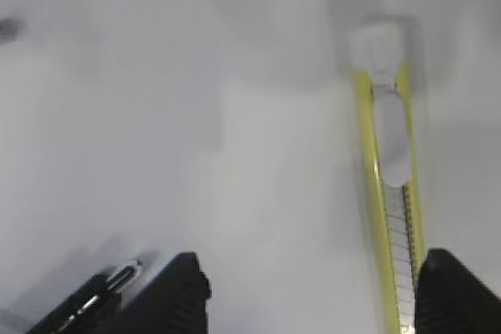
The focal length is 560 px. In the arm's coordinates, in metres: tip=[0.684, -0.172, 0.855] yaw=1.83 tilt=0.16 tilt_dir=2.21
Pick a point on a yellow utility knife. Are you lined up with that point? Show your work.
Yellow utility knife: pixel (377, 43)
Where the gripper would land: (279, 172)
Error right in the image ≈ 0.026 m
Error up in the image ≈ 0.040 m
Image right, in the arm's axes = (cos(yaw), sin(yaw)) = (cos(1.83), sin(1.83)) = (-0.256, 0.967)
Image up, in the arm's axes = (-sin(yaw), cos(yaw)) = (-0.967, -0.256)
Move = error right * image right + error up * image up = 0.026 * (-0.256, 0.967) + 0.040 * (-0.967, -0.256) = (-0.045, 0.015) m
New position = tip + move = (0.684, -0.172) + (-0.045, 0.015) = (0.639, -0.157) m
Length of the move = sqrt((-0.045)^2 + 0.015^2) = 0.047 m
Lined up (within 0.02 m)? 0.047 >= 0.02, so no
